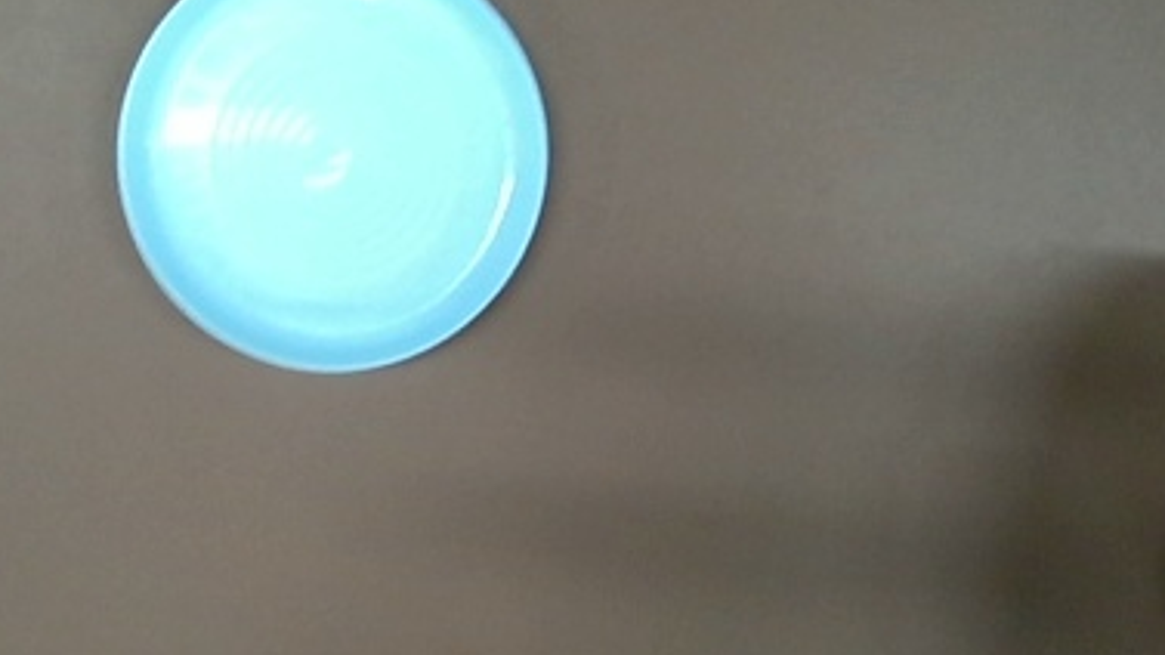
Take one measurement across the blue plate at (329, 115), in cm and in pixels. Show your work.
Real size ≈ 18.5 cm
Edge pixels: (118, 154), (545, 154)
Apparent size = 545 - 118 = 427 px
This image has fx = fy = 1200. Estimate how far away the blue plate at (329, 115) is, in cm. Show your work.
Distance = focal length · real size / apparent size = 1200 · 18.5 / 427 = 52.0 cm
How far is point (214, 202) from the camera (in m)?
0.53
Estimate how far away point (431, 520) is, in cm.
56.1
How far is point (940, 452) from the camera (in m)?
0.56
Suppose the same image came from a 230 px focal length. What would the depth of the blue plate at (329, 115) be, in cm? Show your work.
Distance = focal length · real size / apparent size = 230 · 18.5 / 427 = 10.0 cm
